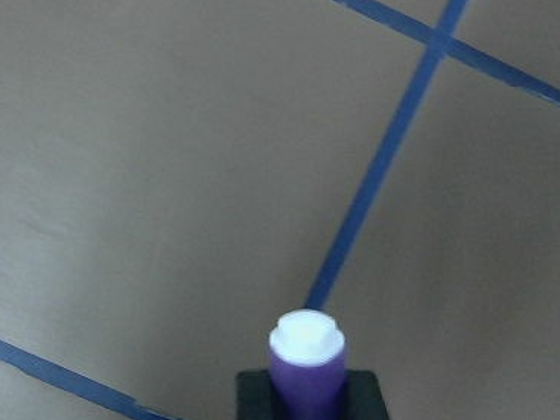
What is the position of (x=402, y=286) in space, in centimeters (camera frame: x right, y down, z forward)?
(6.4, 4.0, 37.8)

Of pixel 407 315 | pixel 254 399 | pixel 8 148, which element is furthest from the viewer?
pixel 407 315

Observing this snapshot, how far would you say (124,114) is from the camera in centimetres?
35.8

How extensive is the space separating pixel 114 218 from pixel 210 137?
0.06m

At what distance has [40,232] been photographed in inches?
13.96

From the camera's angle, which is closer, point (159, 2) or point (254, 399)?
point (254, 399)

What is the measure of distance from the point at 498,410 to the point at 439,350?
0.148 feet

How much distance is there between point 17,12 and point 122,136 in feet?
0.27

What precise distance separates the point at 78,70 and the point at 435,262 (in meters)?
0.21

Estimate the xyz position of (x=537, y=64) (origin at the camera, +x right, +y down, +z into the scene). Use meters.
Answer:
(0.140, -0.079, 0.384)

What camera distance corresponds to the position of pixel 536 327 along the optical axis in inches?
15.26

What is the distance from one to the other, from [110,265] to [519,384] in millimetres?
225

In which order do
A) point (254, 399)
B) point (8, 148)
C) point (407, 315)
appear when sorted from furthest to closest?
1. point (407, 315)
2. point (8, 148)
3. point (254, 399)

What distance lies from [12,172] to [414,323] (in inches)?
8.74

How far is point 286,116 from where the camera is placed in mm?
368

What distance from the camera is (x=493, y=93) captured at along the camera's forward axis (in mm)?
381

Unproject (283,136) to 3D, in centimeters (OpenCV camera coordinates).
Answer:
(0.2, -3.9, 36.8)

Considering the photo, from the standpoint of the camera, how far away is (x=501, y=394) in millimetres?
386

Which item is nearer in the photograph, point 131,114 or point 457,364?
point 131,114

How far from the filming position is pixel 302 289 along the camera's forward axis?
372 mm

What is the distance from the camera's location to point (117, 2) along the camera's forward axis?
35.6cm

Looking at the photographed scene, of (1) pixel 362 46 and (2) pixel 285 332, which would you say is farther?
(1) pixel 362 46

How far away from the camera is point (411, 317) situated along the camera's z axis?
0.38m
